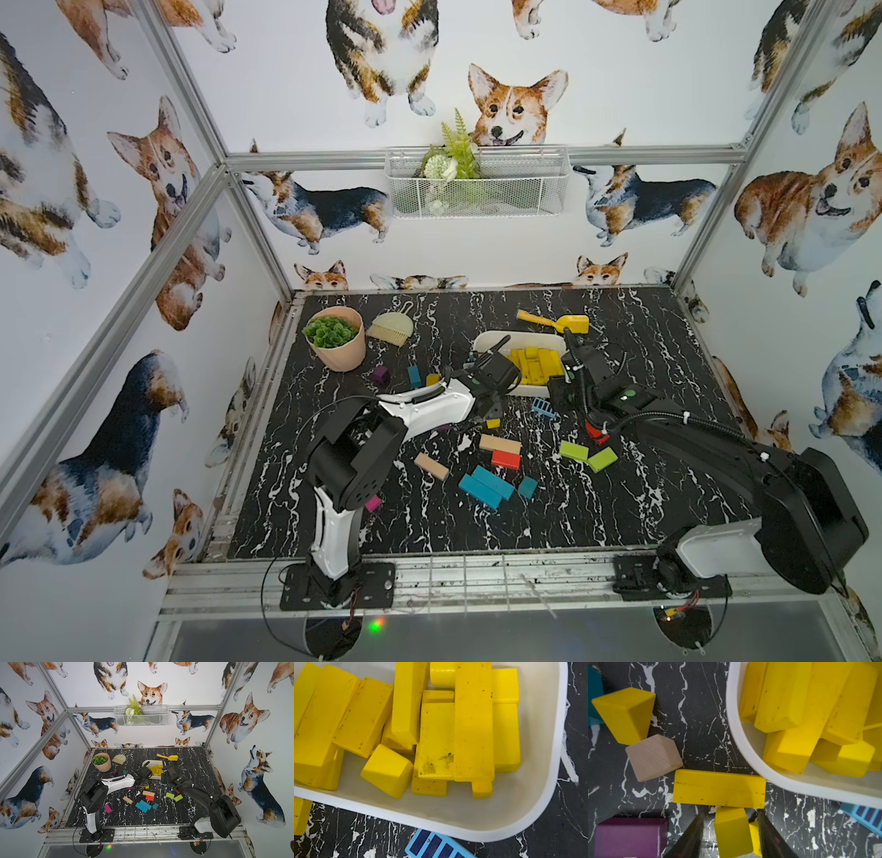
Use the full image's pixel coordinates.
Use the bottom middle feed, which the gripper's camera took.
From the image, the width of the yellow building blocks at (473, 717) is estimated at 3 centimeters.
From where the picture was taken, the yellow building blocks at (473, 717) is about 20 centimeters away.
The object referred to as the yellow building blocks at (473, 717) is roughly 9 centimeters long.
